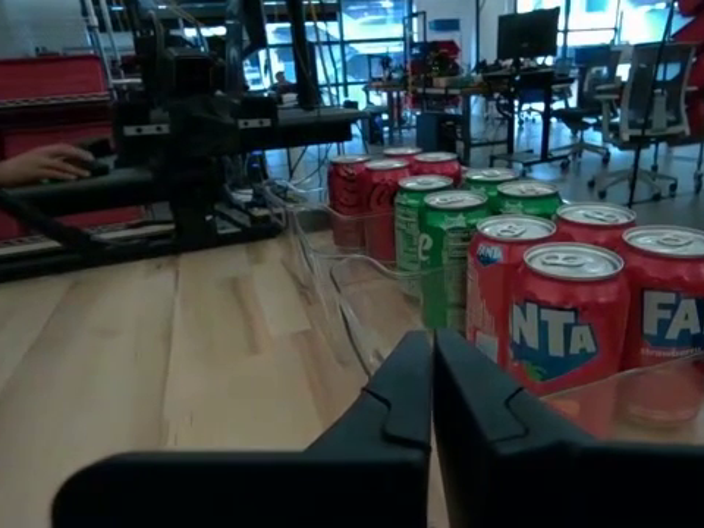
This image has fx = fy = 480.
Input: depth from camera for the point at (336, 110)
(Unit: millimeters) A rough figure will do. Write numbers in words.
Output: one thousand one hundred fifty-six millimetres
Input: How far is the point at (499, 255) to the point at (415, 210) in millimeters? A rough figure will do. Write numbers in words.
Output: one hundred forty millimetres
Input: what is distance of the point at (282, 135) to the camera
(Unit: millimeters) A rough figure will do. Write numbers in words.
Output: one thousand eighty-seven millimetres
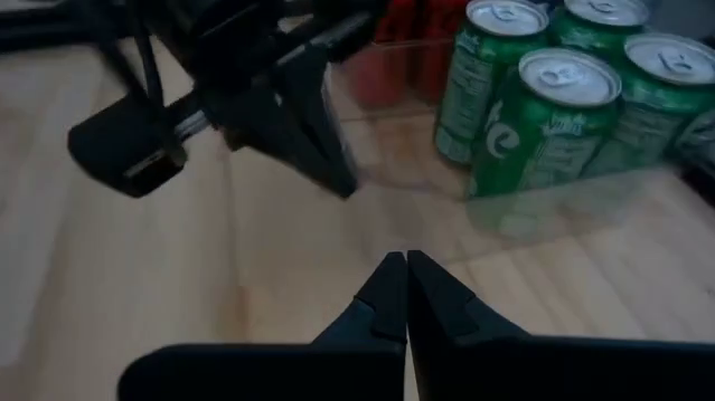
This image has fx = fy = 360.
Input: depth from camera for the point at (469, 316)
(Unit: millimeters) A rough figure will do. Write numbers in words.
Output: sixty-five millimetres
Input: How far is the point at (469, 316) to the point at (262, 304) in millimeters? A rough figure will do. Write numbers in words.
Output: two hundred thirteen millimetres
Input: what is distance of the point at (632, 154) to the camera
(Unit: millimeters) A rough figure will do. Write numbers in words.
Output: two hundred thirty-three millimetres
